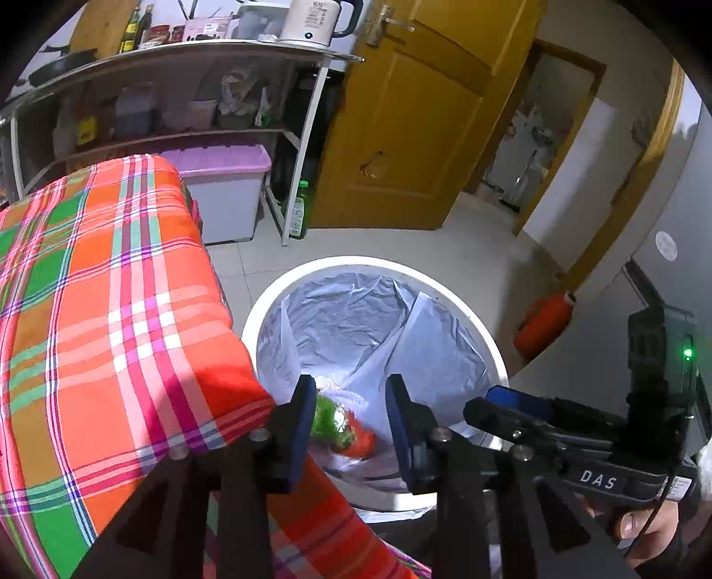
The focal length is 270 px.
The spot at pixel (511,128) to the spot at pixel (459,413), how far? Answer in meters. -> 3.084m
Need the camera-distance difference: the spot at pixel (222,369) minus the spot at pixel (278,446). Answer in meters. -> 0.049m
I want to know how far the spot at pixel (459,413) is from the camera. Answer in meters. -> 0.261m
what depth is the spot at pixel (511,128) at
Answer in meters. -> 2.014m
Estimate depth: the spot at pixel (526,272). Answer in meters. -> 1.610m
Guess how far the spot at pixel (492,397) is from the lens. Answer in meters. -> 0.186m
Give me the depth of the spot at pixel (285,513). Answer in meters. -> 0.087m
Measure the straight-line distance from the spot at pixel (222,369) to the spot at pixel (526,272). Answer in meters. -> 1.976m
